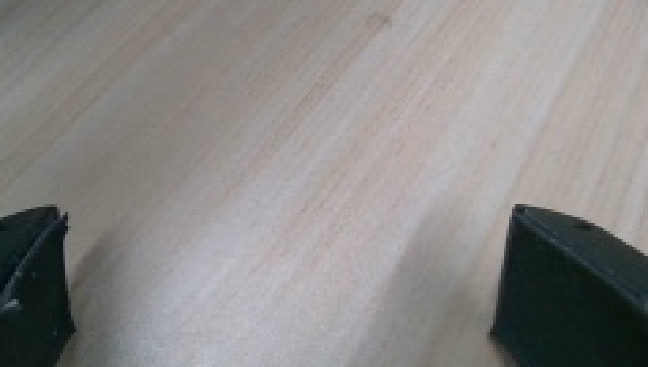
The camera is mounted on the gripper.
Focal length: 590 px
Which of the surface at (398, 4) and the surface at (385, 194) is at the front, depth-wise?
surface at (385, 194)
Of the surface at (513, 72) and the surface at (34, 172), which has the smaller depth?
surface at (34, 172)
does the surface at (115, 362) sit closer to the lens than the surface at (613, 281) does
(Y/N)
N.
Say the depth of the surface at (183, 319). In cm, please. Just the number.
10.1
Find the distance between the surface at (115, 362) and the surface at (34, 172). In cm, please. Just the number.
4.3
